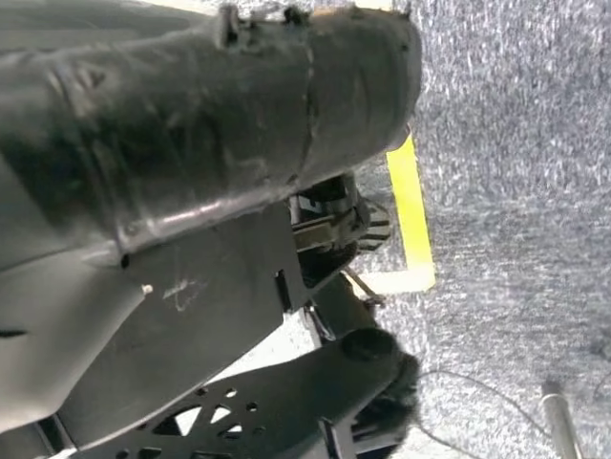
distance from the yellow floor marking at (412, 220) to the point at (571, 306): 0.135 metres
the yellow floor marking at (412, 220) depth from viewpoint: 0.323 metres
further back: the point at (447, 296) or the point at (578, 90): The point at (447, 296)
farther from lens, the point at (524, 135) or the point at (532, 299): The point at (532, 299)
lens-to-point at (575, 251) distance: 0.299 metres
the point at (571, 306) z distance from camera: 0.316 metres
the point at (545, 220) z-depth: 0.296 metres
